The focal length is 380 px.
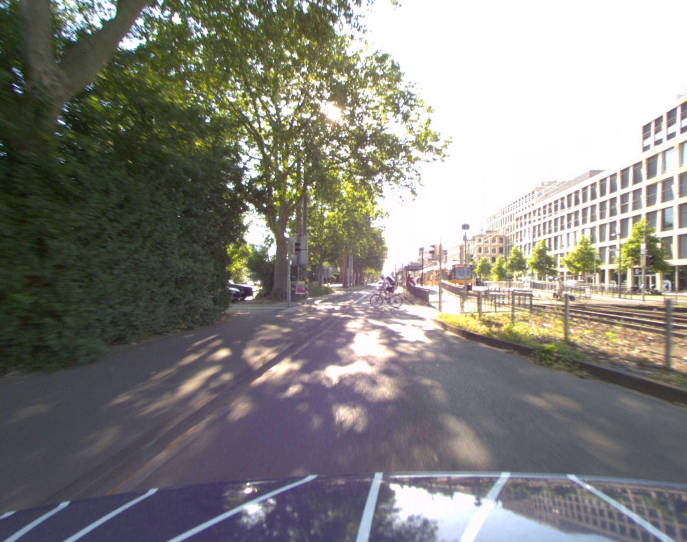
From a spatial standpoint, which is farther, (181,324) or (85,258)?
(181,324)

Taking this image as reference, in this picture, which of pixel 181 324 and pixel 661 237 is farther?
pixel 661 237

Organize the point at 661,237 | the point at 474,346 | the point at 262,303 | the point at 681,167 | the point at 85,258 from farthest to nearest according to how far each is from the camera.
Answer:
1. the point at 681,167
2. the point at 661,237
3. the point at 262,303
4. the point at 474,346
5. the point at 85,258

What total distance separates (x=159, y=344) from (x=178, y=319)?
1005mm

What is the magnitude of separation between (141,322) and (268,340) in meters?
2.62

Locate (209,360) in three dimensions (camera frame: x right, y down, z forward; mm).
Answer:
(-2401, 1645, 7054)

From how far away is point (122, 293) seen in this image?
24.5ft

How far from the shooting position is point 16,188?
18.8 feet

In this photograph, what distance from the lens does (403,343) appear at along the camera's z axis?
355 inches

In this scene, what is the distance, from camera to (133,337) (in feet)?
26.0

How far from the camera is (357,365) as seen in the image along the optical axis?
23.3 feet

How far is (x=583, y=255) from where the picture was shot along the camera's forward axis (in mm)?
50654

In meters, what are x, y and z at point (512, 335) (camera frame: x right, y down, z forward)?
(4.27, 1.62, 8.96)

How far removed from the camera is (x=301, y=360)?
7.58 metres

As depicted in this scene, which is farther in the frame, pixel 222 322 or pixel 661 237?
pixel 661 237

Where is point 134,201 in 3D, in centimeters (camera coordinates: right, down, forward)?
(-397, -131, 773)

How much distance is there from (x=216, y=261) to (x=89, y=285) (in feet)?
18.0

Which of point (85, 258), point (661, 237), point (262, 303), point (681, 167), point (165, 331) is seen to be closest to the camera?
point (85, 258)

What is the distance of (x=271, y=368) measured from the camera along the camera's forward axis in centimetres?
662

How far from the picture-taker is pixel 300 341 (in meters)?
9.03

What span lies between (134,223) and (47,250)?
1.70 m

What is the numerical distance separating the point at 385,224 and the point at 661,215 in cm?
3795

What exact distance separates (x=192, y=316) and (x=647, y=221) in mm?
48507
